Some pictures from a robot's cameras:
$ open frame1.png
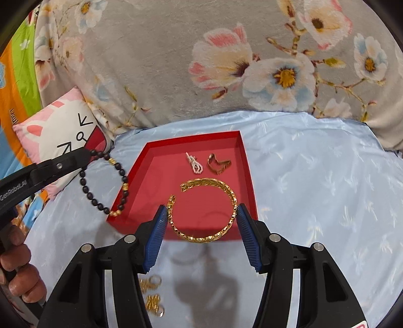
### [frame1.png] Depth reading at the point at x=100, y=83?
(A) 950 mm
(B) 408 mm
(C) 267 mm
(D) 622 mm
(B)

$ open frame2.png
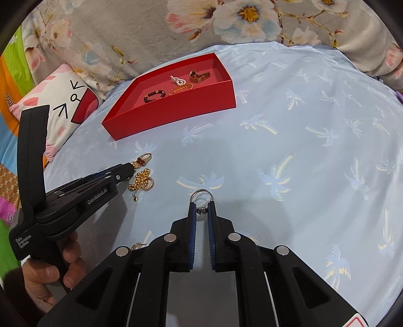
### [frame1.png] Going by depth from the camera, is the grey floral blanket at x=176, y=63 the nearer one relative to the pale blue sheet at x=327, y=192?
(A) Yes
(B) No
(B)

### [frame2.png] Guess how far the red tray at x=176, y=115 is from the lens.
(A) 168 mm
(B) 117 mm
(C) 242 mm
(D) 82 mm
(C)

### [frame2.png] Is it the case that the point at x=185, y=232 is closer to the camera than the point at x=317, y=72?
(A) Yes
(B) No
(A)

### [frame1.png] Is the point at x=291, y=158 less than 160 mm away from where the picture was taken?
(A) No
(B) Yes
(A)

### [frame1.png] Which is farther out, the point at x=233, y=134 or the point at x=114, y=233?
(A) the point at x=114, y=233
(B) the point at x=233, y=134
(B)

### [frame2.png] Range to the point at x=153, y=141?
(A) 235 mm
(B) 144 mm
(A)

